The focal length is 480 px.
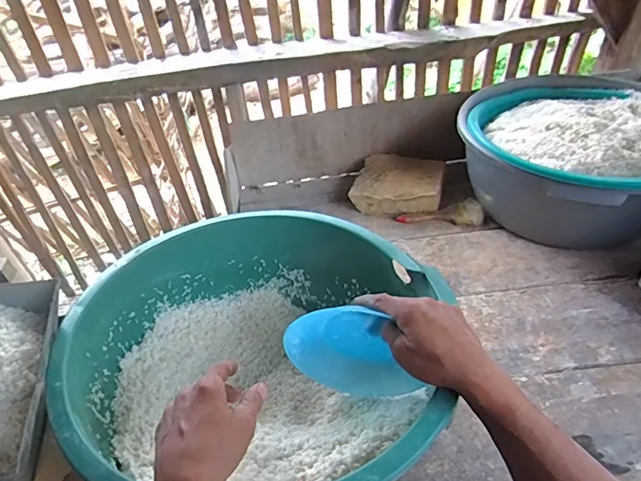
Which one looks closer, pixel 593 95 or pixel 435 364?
pixel 435 364

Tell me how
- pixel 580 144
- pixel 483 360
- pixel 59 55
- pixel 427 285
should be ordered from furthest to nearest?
pixel 59 55 > pixel 580 144 > pixel 427 285 > pixel 483 360

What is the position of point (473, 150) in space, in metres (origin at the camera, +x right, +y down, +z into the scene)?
(0.269, -0.155, 0.869)

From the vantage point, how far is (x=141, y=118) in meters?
1.10

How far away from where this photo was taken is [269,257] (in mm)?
731

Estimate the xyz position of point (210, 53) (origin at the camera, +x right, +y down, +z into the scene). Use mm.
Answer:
(-234, -392, 1036)

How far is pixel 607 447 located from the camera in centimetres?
59.2

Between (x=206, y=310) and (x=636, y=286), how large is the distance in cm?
68.5

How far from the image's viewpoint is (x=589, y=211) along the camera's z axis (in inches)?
30.77

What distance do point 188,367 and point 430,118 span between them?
729 mm

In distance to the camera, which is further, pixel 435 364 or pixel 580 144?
pixel 580 144

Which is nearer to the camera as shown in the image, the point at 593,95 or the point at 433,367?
the point at 433,367

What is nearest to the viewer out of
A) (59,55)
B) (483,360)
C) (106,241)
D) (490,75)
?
(483,360)

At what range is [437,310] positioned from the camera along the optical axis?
470mm

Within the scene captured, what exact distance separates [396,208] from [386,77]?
1.162 feet

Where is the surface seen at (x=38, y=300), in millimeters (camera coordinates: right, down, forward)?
(-322, 69, 534)

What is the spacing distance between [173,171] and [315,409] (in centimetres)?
78.6

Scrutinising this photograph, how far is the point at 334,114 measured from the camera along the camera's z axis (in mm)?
1060

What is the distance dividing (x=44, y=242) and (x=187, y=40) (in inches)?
26.24

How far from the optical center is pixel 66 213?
121.7 cm

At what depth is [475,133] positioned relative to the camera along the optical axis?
0.88 m

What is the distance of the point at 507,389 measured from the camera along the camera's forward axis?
1.389 feet

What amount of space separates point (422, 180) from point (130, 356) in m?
0.66
